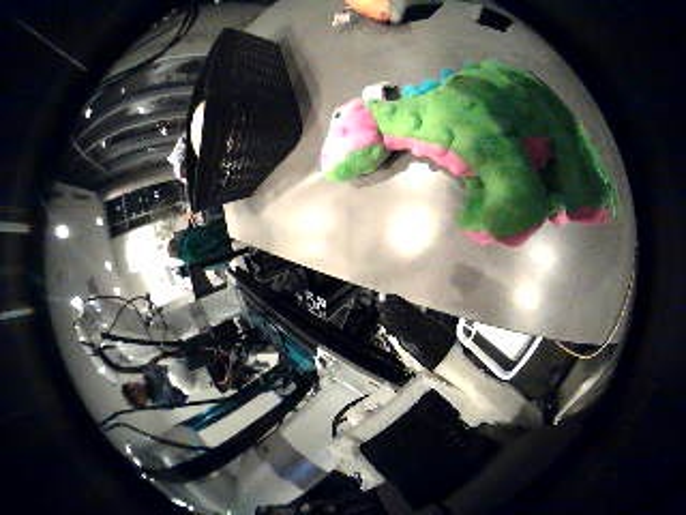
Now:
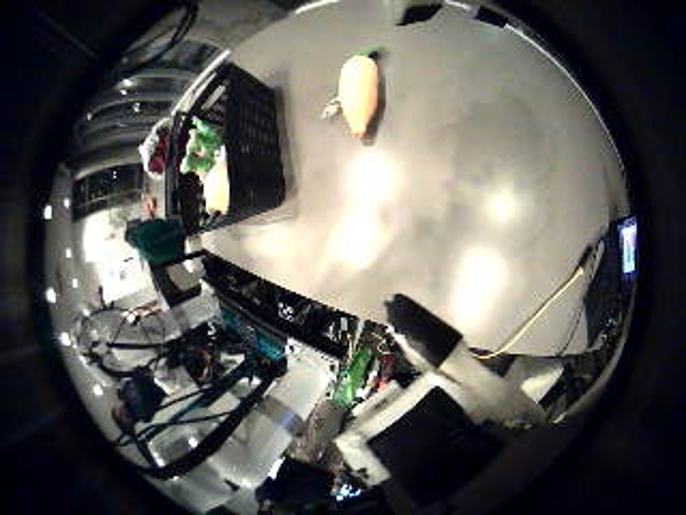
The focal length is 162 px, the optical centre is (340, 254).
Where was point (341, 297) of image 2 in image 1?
[407, 276]
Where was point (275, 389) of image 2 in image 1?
[294, 418]
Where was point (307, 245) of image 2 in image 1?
[340, 191]
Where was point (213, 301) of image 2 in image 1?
[237, 295]
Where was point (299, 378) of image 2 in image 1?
[330, 409]
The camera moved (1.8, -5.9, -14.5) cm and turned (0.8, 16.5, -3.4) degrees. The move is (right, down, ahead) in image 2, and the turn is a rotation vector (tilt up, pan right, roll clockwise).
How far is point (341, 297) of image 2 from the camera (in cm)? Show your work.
Same point in image 1: (407, 276)
Lens distortion: small
Without the rotation = (407, 276) rotated by (-0.8, -16.5, 3.4) degrees = (356, 279)
Disparity in y = 279 - 297 = -18 px
Pixels from centre = 279 - 254 = 25 px
Depth = (focal length * move down - pixels from centre * move ahead) / disparity = (162 * (-5.9) - 25 * (-14.5)) / (-18) = (-955.8 - (-362.5)) / (-18) = -593.3 / (-18) = 33.0 cm
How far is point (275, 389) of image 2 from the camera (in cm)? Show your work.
Same point in image 1: (294, 418)
Lens distortion: too large to triangulate
Depth by eye ≈ 28.4 cm
